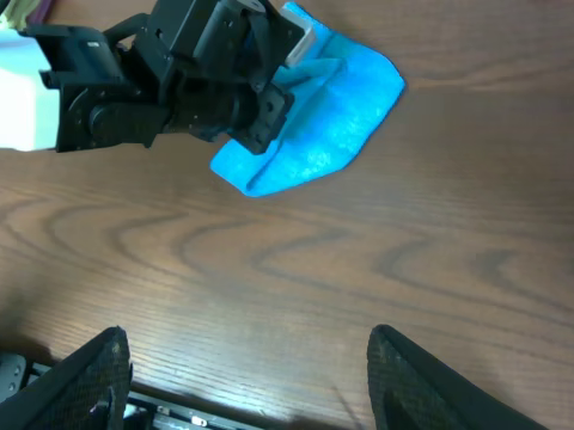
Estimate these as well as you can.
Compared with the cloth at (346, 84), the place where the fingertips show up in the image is lower.
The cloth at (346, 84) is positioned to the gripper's right.
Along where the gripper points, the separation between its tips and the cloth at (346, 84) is 41.7 cm.
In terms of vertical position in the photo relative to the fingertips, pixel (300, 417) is further down.
